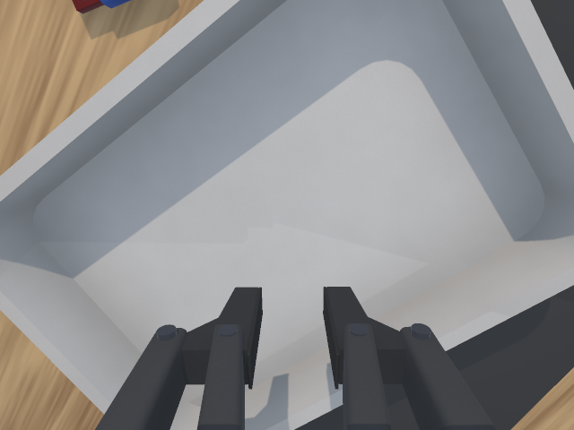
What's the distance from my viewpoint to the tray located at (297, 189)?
~162 mm
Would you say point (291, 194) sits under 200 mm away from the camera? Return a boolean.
true
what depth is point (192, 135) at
~158 mm
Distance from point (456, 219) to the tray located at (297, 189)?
~76 mm
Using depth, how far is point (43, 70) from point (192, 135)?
~75 mm
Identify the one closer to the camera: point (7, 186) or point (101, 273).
point (7, 186)
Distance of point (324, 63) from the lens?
~147 mm
